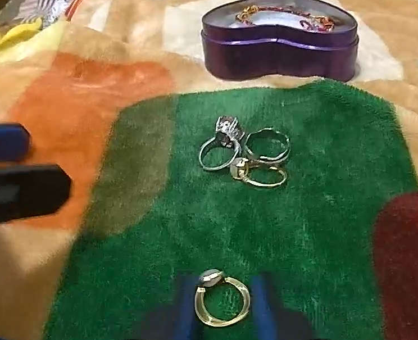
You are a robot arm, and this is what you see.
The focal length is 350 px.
> The spot at pixel column 301, row 234 is it farther from camera than the spot at pixel column 136, row 25? Return a boolean.
false
> Where along the depth axis is the spot at pixel column 50, row 307, counting from the camera? In centimetres, please.
Somewhere near 11.2 cm.
> I'm trying to figure out if the spot at pixel column 249, row 285 or the spot at pixel column 133, row 219 is closer to the camera. Which?
The spot at pixel column 249, row 285 is nearer the lens.
> Q: distance between the spot at pixel column 301, row 234 and the spot at pixel column 50, row 307? In centimetres, please.
It's about 9.9 cm.
> How far away does the spot at pixel column 331, row 303 sit from the point where this was shot? In centimetres, please.
Somewhere near 10.8 cm.
> Judging from the image, how far is the spot at pixel column 249, row 285 from the spot at pixel column 133, row 219? In centimetres, please.
Around 5.6 cm, point to point.
> What's the camera's distance to the spot at pixel column 49, row 179? In centimetres, please.
Roughly 11.0 cm from the viewpoint.
